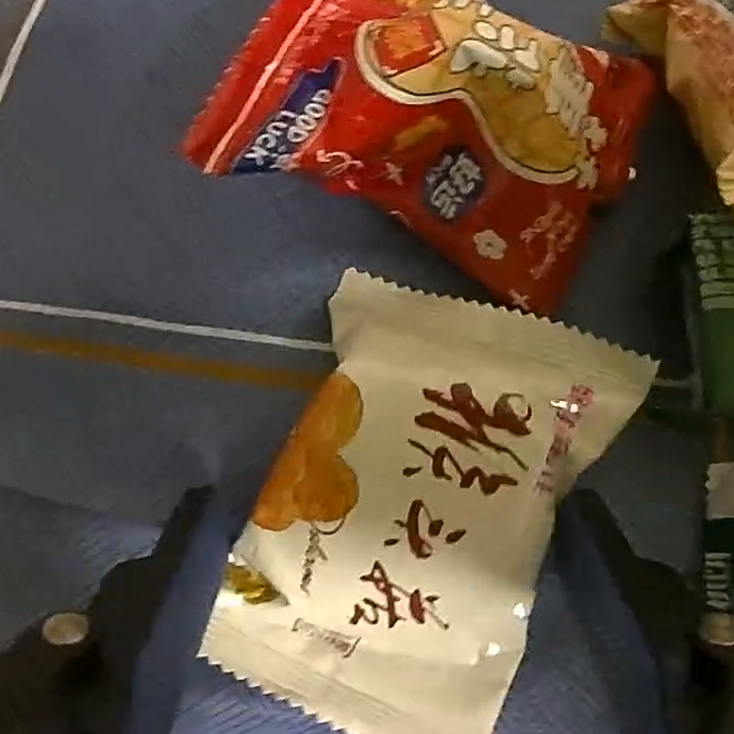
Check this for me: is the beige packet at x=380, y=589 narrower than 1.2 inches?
no

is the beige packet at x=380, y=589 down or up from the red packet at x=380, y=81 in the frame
down

